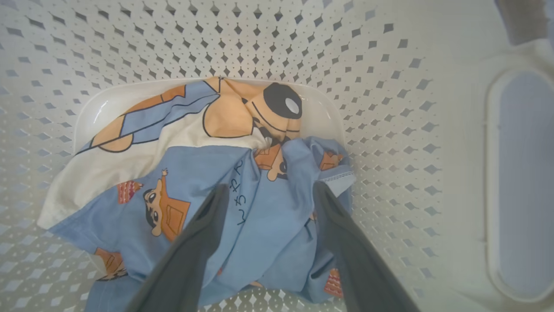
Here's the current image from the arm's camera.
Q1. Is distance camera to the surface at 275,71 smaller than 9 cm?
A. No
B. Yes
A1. A. No

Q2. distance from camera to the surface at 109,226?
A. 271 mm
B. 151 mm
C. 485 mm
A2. B. 151 mm

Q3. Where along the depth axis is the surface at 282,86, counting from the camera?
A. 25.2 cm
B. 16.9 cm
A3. B. 16.9 cm

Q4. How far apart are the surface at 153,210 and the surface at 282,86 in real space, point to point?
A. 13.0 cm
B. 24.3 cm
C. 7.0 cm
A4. A. 13.0 cm

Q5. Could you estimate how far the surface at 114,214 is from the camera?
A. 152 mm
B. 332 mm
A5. A. 152 mm

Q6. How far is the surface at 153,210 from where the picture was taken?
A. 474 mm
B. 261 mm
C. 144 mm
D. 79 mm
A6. C. 144 mm

